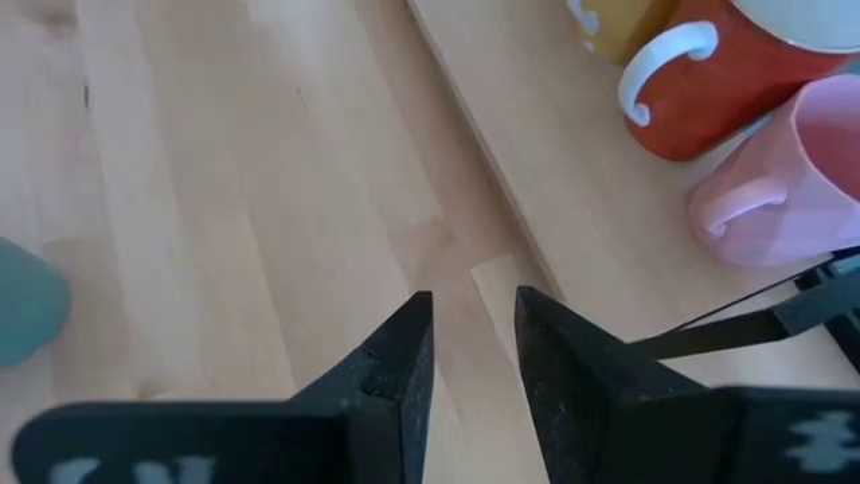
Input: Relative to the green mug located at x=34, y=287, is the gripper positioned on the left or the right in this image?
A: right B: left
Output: A
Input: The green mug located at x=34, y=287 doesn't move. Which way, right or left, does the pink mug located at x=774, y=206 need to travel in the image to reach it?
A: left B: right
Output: A
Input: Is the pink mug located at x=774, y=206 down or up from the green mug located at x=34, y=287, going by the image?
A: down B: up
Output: B
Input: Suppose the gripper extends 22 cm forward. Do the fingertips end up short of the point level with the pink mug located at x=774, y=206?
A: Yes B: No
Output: B
